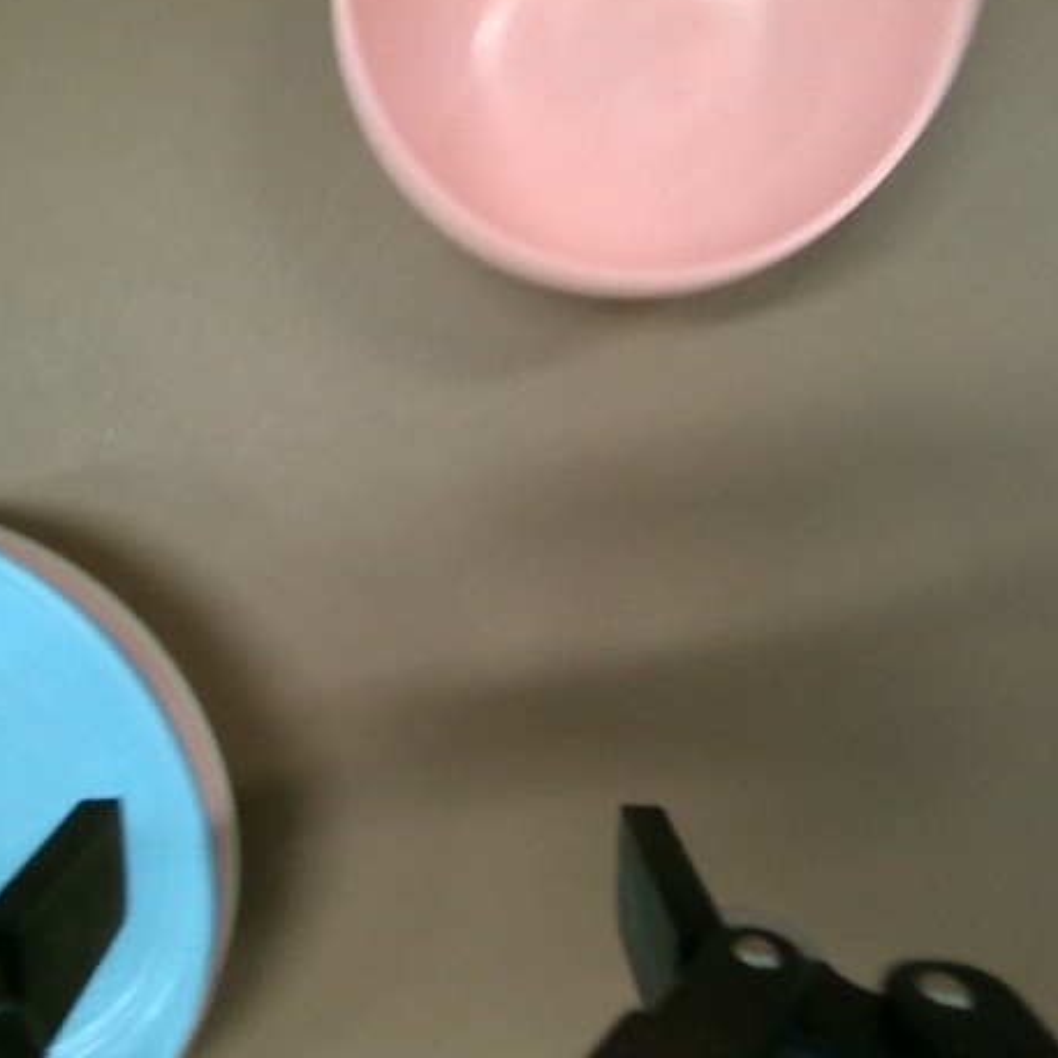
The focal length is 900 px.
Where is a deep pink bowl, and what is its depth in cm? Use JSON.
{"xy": [654, 98], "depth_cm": 23.5}
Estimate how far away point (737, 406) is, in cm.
25.1
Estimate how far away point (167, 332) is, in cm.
26.2
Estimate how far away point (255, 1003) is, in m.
0.282
